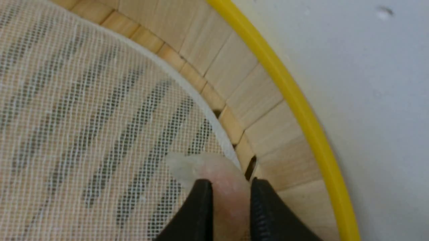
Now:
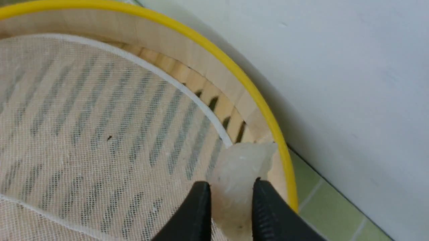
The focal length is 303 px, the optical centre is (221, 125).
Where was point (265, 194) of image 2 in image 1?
on the gripper
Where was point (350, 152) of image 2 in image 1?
out of view
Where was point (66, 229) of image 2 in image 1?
out of view
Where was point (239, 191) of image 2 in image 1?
moved
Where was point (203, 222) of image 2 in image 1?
on the gripper
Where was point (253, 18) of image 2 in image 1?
out of view
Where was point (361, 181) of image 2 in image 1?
out of view
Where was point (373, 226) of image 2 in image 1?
out of view
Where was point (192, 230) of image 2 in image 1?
on the gripper
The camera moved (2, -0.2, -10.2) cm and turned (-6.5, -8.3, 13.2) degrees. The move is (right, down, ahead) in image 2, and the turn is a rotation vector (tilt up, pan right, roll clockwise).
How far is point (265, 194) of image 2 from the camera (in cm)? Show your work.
Same point in image 1: it moves with the camera, so can't triangulate
Estimated depth ≈ 10.2 cm
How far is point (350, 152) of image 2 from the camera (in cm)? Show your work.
Same point in image 1: out of view, so can't triangulate
Estimated depth ≈ 19.2 cm
